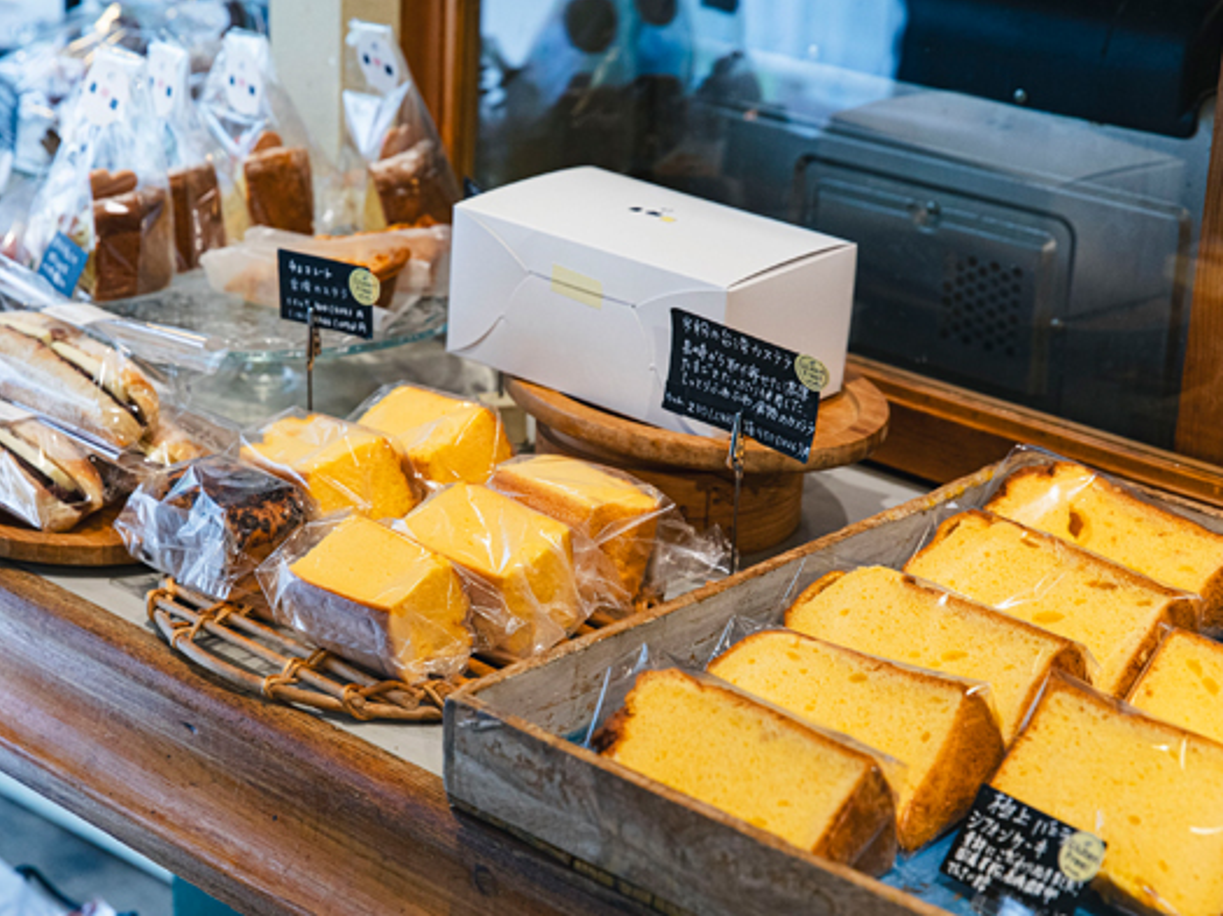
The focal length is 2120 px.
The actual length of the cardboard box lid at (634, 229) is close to 219 millimetres.
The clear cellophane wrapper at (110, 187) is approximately 84 millimetres in width.
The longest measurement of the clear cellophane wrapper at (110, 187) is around 164 millimetres.
